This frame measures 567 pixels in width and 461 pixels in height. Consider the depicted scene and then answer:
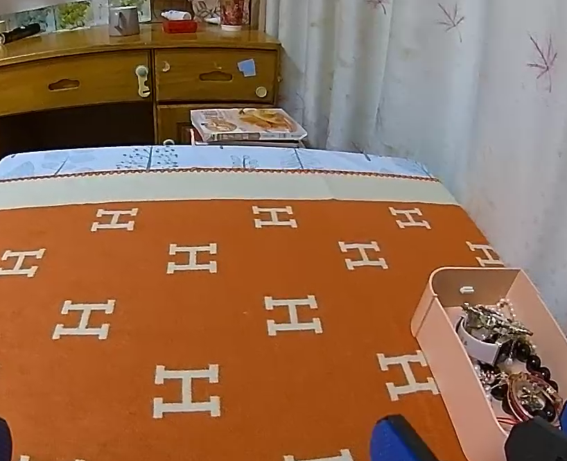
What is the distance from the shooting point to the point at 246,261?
406mm

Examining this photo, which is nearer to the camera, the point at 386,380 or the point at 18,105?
the point at 386,380

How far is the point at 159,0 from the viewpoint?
1397 mm

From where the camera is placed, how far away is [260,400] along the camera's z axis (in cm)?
28.0

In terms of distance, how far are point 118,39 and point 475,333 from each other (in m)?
1.156

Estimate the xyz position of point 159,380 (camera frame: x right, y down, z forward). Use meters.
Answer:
(-0.087, 0.107, 0.281)

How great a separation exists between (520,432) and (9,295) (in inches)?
15.28

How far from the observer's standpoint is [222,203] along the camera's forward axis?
48.9 cm

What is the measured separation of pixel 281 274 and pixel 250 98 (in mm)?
885

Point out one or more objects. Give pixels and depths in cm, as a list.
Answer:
- wooden desk (76, 78): 101.7 cm
- pink tray (446, 382): 30.1 cm
- orange blanket (118, 272): 36.9 cm

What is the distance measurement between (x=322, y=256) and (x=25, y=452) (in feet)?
1.053

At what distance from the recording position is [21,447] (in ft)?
0.699

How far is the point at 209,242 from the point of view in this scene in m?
0.422

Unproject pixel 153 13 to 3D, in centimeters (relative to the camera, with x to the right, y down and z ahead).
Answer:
(-43.7, -84.2, 141.9)

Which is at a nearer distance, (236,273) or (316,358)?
(316,358)

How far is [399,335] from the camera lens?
353 mm

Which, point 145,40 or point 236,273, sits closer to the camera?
point 236,273

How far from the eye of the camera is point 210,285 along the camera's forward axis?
372 millimetres
